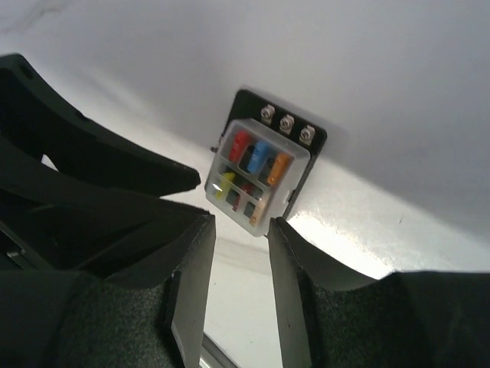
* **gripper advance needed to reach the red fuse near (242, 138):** 0.060 meters
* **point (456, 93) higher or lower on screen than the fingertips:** higher
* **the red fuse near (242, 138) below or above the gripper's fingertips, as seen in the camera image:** above
